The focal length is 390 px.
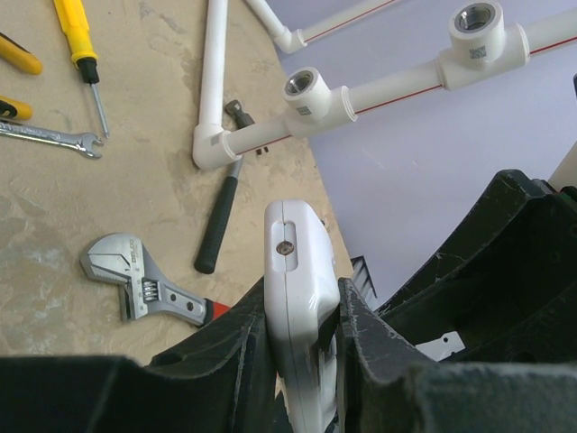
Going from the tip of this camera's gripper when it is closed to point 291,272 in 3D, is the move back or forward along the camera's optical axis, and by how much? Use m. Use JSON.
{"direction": "back", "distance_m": 0.041}

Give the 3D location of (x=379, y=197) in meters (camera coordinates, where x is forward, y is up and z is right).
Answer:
(0.772, 0.039, 0.185)

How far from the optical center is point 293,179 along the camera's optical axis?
64.4 centimetres

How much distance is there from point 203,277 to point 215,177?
0.409 feet

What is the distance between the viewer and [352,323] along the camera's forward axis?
0.335 ft

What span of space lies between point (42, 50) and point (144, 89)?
96 millimetres

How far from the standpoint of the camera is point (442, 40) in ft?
2.12

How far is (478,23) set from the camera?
10.67 inches

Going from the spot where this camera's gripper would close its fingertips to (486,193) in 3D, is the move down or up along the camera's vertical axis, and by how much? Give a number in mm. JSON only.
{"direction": "up", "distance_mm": 36}

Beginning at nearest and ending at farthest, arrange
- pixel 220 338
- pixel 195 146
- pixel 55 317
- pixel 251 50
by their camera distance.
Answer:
pixel 220 338, pixel 55 317, pixel 195 146, pixel 251 50

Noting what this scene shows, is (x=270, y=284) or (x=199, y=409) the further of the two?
(x=270, y=284)

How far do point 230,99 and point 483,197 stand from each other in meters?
0.44

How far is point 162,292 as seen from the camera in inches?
13.32

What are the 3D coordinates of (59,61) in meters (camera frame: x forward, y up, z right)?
(0.328, 0.123, -0.181)

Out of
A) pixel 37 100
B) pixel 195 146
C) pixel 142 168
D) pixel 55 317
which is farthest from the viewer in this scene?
pixel 195 146

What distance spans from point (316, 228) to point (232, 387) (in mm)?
57

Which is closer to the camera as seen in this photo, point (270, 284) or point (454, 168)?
point (270, 284)

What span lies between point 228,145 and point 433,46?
458 mm

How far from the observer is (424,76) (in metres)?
0.31

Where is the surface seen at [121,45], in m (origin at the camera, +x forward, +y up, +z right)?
(0.390, 0.164, -0.159)

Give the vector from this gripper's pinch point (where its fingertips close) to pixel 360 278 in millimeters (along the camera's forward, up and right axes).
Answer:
(647, -103, 142)

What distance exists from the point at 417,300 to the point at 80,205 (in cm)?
26.0

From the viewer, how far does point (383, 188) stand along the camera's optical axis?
2.506 feet

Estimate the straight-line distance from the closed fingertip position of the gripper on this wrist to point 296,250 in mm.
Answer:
41

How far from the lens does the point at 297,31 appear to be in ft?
2.35

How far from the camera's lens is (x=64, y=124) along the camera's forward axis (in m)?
0.32
